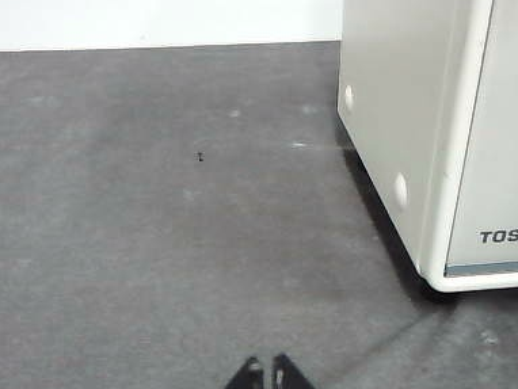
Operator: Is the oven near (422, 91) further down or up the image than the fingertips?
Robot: up
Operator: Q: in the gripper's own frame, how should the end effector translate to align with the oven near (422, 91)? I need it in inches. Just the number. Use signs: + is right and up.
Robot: 2.6, 1.3
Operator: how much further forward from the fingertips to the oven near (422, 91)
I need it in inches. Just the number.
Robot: 6.2
